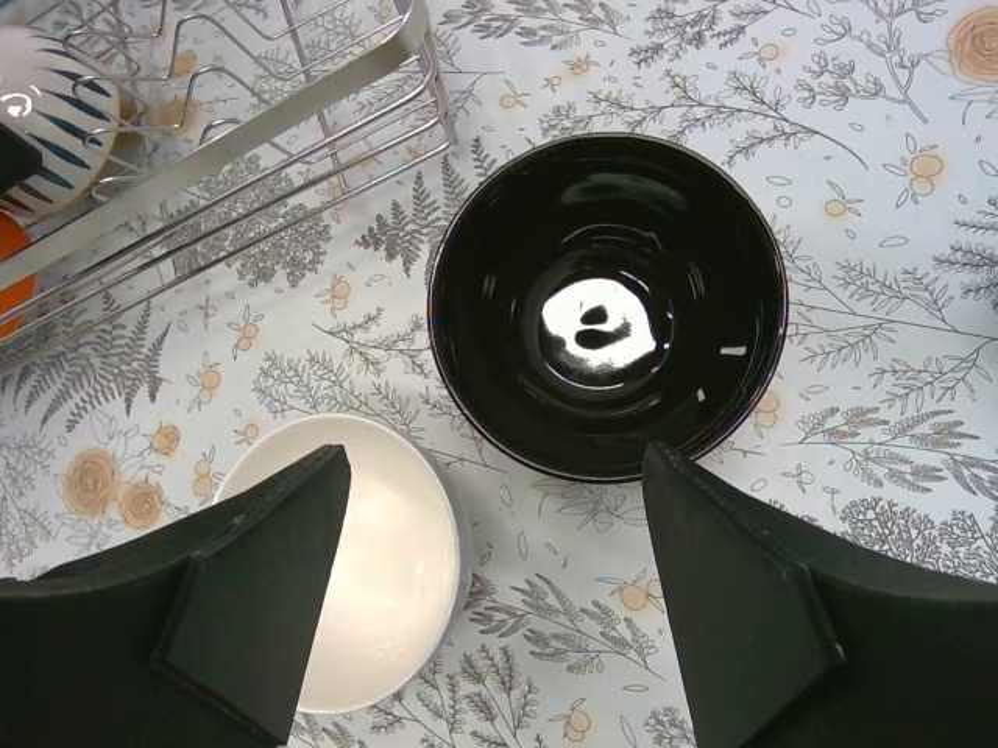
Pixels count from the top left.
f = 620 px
What is the Euclidean distance from the gripper fingertips to the black bowl at (x=608, y=284)? Use centimeters. Leave out the unit.
11.3
Would the gripper still be short of the striped bowl at (x=56, y=117) after advancing 10 centimetres in the direction it points? Reply YES or NO.
YES.
How far left/right must the TCP travel to sit in line with the striped bowl at (x=56, y=117)? Use centimeters. Leave out the unit. Count left as positive.
24.6
how far in front of the tool tip is the dish rack at (x=348, y=78), along the approach
Use centimeters. Leave out the unit.
16.0
